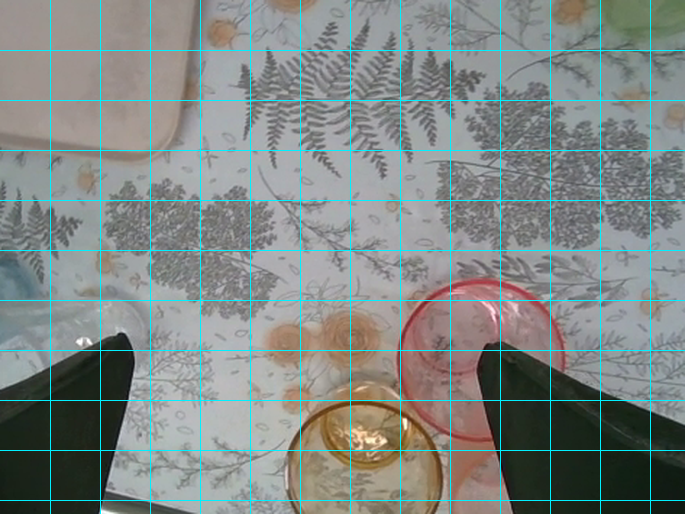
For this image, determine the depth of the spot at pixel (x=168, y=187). 38.5 cm.
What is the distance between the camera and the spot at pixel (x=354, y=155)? About 37.7 cm.
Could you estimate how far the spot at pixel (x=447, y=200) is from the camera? 37.5 cm from the camera.
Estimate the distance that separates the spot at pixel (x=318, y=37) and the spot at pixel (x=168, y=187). Estimated: 14.1 cm.
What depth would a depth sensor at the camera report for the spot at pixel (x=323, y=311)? Around 38.3 cm.
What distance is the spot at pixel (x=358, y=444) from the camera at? Roughly 38.5 cm from the viewpoint.
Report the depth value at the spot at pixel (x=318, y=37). It's about 37.5 cm away.
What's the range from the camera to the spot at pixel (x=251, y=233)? 38.4 cm from the camera.
